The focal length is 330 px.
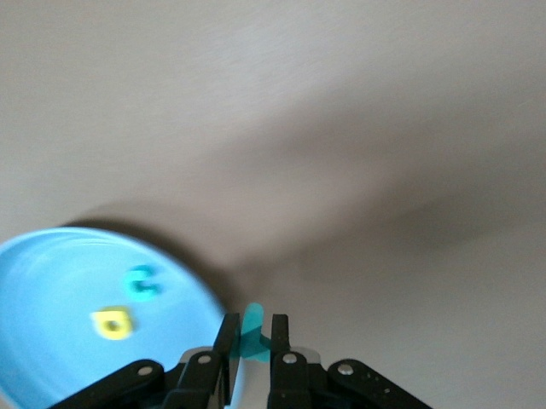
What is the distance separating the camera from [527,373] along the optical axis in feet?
0.734

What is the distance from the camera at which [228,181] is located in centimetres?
20.7

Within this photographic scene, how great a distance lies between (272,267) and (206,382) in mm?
122

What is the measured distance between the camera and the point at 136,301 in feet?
0.776

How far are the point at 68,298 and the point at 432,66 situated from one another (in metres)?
0.286

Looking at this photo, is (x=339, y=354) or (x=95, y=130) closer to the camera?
(x=95, y=130)

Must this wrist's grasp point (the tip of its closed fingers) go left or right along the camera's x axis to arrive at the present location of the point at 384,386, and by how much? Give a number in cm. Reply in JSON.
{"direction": "right", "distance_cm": 4.4}

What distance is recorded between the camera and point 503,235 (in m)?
0.197

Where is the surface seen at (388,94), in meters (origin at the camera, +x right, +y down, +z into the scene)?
(0.062, -0.063, 0.181)

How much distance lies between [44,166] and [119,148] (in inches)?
2.24

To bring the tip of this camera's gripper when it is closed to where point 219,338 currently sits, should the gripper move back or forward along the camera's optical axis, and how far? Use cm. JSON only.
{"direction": "back", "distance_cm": 2.9}

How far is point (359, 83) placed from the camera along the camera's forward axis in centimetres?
18.1

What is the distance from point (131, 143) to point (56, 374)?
0.672 feet

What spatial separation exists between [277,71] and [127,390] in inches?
6.44

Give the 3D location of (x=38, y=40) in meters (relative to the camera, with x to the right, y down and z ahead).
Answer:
(-0.140, -0.099, 0.193)

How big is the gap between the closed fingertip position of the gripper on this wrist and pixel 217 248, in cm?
7.3

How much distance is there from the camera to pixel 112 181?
21.6 centimetres

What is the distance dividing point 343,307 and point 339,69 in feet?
0.495

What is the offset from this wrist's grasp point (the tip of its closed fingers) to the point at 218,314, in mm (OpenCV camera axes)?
(-27, 8, 53)

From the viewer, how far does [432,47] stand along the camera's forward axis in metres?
0.172

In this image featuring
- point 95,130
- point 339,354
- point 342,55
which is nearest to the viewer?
point 342,55

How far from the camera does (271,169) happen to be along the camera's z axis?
202 mm

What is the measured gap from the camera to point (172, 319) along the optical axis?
0.236 m

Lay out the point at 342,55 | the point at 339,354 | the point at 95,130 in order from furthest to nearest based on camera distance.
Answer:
1. the point at 339,354
2. the point at 95,130
3. the point at 342,55

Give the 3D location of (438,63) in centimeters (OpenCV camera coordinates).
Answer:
(8.7, -7.7, 17.4)

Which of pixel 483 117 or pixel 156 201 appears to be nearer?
pixel 483 117

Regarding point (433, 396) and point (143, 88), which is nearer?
point (143, 88)
